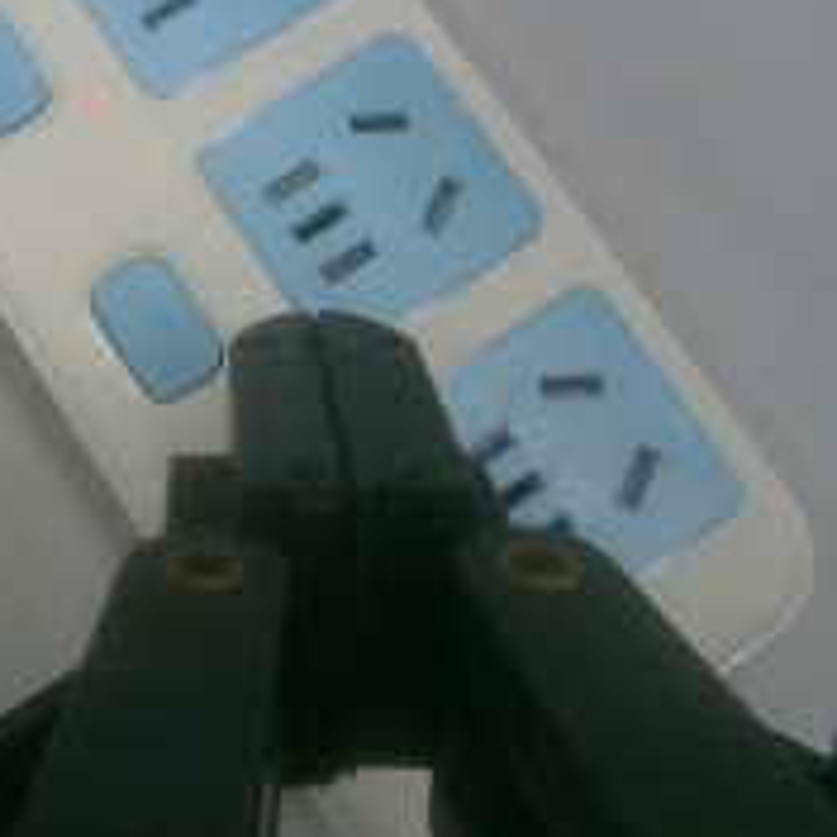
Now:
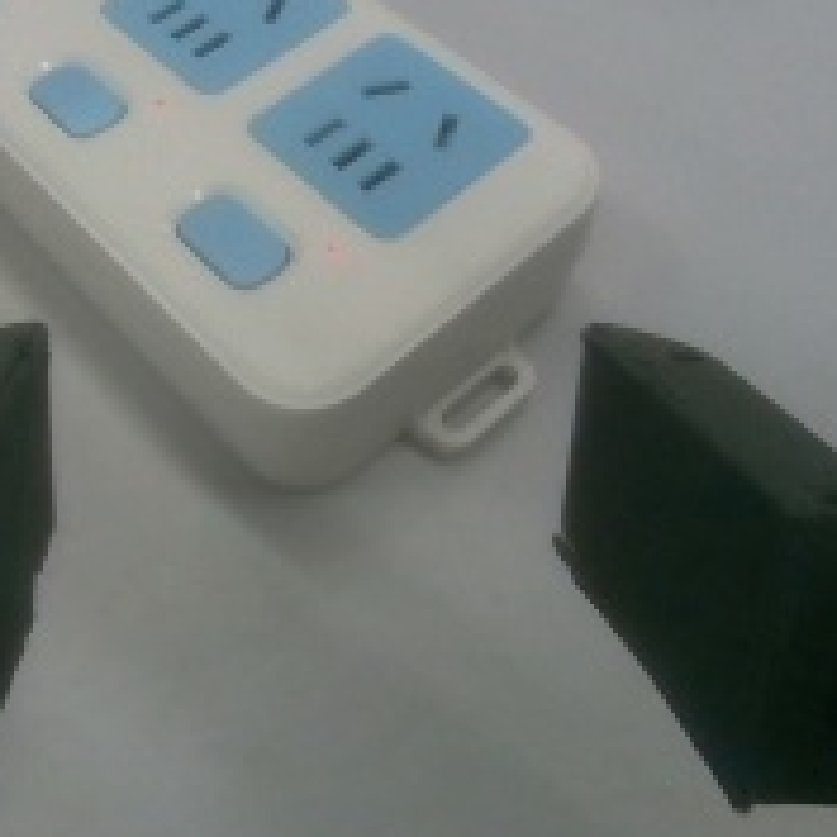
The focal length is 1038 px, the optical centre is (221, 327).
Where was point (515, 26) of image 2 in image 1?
[725, 137]
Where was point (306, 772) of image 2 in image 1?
out of view
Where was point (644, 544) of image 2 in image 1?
on the gripper
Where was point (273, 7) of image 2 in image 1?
[439, 201]
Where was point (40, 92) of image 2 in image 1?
[109, 309]
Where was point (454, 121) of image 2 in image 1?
[651, 459]
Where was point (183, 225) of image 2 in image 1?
hidden
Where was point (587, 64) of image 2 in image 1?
[803, 221]
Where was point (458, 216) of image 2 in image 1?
hidden
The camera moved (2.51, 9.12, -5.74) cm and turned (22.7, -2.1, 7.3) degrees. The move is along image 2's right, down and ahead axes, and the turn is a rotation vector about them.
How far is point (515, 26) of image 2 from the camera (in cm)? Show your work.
In image 1: (725, 137)
Lens distortion: small
Without the rotation = (725, 137) rotated by (-22.7, 2.1, -7.3) degrees = (768, 486)
Disparity in y = 486 - 26 = 460 px
Pixels from centre = 486 - 327 = 159 px
Depth = (focal length * move down - pixels from centre * move ahead) / disparity = (1038 * 9.12 - 159 * (-5.74)) / 460 = (9466.56 - (-912.66)) / 460 = 10379.22 / 460 = 22.6 cm
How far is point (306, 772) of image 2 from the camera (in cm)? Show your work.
In image 1: out of view, so can't triangulate
Depth by eye ~ 14.5 cm
